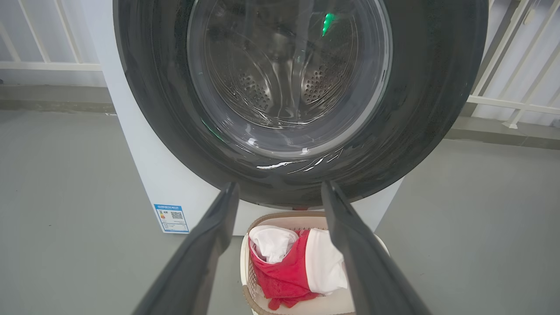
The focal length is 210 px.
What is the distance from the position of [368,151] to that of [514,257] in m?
0.766

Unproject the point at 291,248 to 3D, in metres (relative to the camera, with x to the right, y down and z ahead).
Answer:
(0.022, 0.165, 0.431)

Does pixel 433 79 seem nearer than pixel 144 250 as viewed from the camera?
Yes

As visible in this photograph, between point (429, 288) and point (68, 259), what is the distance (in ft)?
2.991

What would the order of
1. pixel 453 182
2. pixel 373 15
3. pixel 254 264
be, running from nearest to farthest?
pixel 373 15, pixel 254 264, pixel 453 182

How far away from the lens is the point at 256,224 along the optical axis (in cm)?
49.0

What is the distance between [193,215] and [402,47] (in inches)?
21.09

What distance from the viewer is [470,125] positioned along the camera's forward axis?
125.1 centimetres

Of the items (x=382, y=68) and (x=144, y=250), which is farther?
(x=144, y=250)

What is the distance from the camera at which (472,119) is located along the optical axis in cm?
125.3

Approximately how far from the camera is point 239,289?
0.487 m

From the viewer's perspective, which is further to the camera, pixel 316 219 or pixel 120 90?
pixel 316 219

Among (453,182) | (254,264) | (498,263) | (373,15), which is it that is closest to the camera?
(373,15)

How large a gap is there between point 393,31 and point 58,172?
3.239 ft

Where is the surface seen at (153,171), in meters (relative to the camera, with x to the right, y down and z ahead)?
(-0.265, 0.009, 0.440)

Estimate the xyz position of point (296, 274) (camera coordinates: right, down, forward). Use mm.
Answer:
(33, 221, 435)

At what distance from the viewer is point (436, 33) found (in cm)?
28.3

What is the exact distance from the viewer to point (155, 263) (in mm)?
502

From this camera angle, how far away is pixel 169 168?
43.5 cm

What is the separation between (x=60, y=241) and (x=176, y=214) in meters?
0.308

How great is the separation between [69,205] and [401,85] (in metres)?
0.870

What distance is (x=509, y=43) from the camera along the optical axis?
3.338 feet

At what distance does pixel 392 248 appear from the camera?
0.627m
